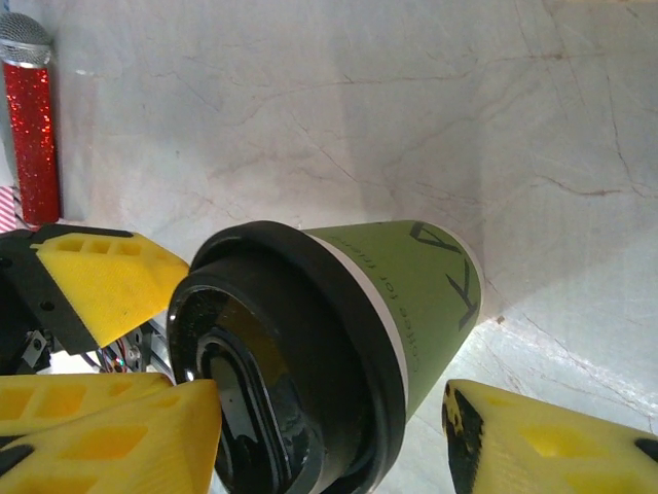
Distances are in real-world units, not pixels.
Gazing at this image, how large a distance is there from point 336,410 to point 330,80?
17.9cm

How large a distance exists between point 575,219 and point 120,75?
1.221 ft

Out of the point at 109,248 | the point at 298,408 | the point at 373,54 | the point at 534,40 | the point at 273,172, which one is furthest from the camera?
the point at 273,172

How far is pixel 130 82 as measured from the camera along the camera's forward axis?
34.9 cm

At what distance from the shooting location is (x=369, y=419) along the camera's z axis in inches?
4.02

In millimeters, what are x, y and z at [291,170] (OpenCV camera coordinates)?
(-20, -48, 250)

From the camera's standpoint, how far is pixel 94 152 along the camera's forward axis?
419mm

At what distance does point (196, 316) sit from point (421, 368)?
6.8 centimetres

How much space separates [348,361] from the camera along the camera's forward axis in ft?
0.33

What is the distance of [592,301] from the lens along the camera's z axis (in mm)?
160

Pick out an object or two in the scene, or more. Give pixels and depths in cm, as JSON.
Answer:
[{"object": "microphone", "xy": [32, 133], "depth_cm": 45.2}]

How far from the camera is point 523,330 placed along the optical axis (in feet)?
0.59

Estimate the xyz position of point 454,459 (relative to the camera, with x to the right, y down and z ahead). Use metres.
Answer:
(0.028, 0.045, 0.085)

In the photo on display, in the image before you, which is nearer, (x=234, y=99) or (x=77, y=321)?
(x=77, y=321)

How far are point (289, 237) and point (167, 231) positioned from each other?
0.904 feet

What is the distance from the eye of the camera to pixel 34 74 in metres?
0.42

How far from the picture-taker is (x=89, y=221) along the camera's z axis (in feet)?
1.51
